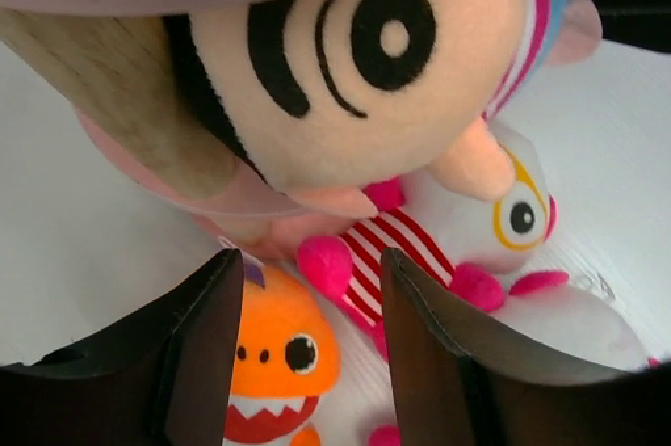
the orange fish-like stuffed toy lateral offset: 13 mm left.
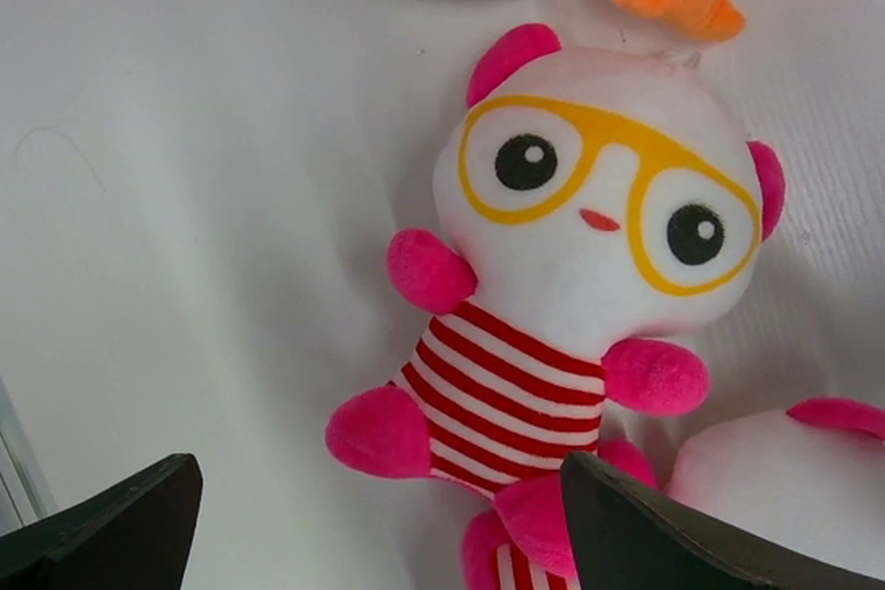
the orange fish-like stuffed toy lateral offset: 138 mm right.
